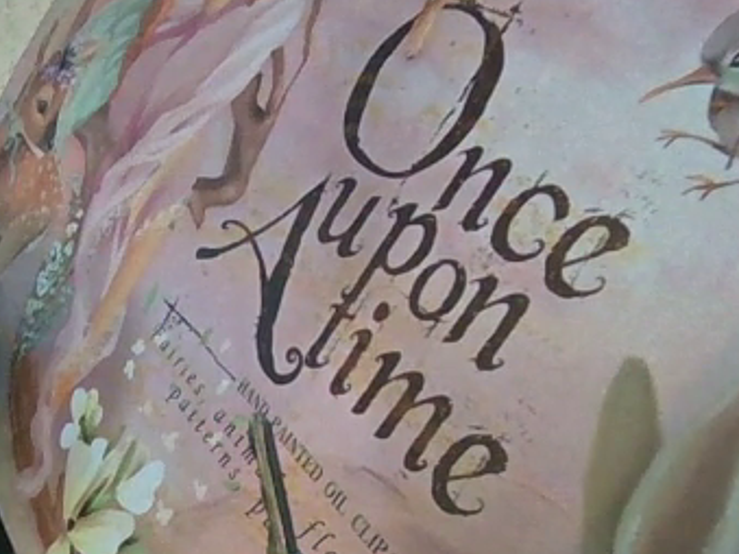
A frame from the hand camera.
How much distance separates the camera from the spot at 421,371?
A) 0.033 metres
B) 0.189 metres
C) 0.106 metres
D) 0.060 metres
C

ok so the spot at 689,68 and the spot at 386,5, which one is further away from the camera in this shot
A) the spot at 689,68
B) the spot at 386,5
B

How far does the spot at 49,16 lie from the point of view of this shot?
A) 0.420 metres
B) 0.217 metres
B

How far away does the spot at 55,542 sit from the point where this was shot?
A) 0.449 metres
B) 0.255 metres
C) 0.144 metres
C

